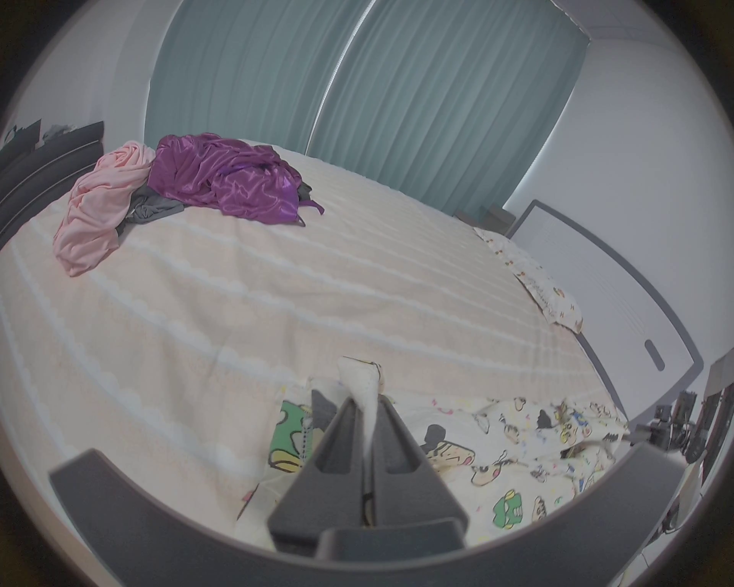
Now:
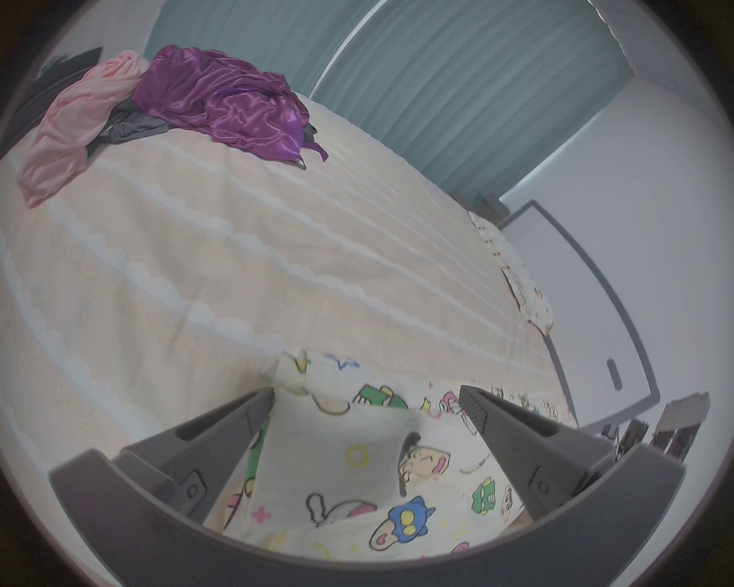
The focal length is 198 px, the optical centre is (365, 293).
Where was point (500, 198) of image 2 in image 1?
[503, 206]
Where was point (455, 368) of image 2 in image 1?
[466, 385]
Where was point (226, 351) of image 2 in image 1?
[248, 382]
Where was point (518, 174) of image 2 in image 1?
[514, 178]
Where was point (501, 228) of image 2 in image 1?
[510, 236]
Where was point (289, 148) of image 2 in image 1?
[288, 210]
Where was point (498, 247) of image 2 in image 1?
[509, 256]
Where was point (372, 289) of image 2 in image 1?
[370, 322]
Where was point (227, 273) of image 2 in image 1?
[246, 323]
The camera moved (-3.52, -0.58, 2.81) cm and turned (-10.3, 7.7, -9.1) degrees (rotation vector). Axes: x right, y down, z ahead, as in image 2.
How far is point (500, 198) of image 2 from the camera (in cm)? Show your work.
Match in image 1: (503, 206)
Lens distortion: too large to triangulate
Depth ≈ 140.3 cm
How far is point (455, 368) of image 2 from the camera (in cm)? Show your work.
Match in image 1: (466, 385)
Lens distortion: too large to triangulate
Depth ≈ 22.7 cm
